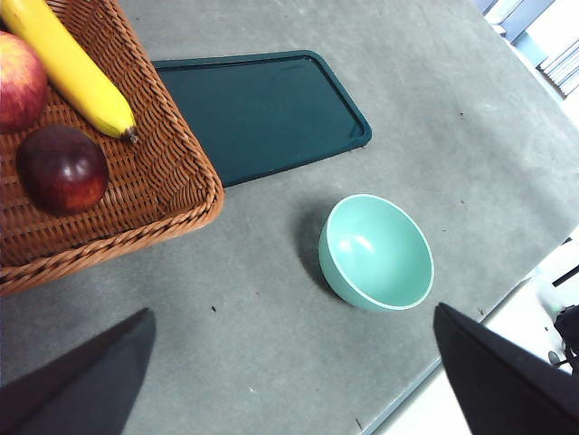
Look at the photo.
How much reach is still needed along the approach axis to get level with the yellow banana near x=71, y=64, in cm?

Approximately 26.1 cm.

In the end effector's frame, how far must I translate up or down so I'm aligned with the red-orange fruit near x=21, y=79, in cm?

Up 6.1 cm.

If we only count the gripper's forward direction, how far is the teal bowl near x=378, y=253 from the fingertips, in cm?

Approximately 30.1 cm.

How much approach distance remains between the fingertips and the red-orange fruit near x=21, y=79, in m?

Approximately 0.208 m.

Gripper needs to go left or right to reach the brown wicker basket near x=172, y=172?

Left.

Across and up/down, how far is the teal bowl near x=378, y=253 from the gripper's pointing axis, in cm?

Right 8.8 cm, then down 12.2 cm.

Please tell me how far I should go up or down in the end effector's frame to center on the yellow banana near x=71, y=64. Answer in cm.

Up 7.0 cm.

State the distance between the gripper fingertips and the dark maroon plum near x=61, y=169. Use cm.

Approximately 23.4 cm.

